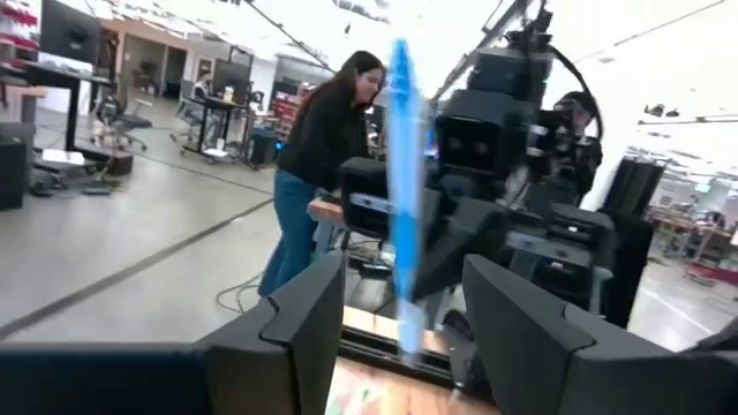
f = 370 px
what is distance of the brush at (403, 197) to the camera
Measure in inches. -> 6.6 in
